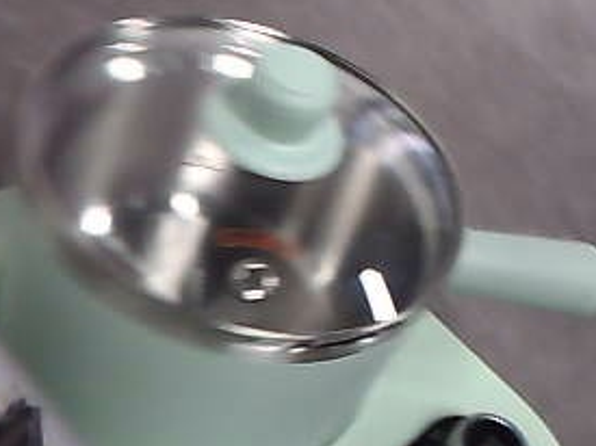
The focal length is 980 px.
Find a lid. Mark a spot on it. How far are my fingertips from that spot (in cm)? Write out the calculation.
Where the fingertips would meet: pixel (379, 427), depth ≈ 12.3 cm
Lid: pixel (222, 174), depth ≈ 32.1 cm
Ahead = object depth − fingertip depth = 32.1 − 12.3 = 19.8 cm
Right of the fingertips ≈ -5.0 cm
Down from the fingertips ≈ -3.5 cm
Straight-line distance = √(ahead² + right² + down²) = √(19.8² + (-5.0)² + (-3.5)²) = 20.7 cm
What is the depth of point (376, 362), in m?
0.34
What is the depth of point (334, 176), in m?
0.34
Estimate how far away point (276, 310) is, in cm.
30.2
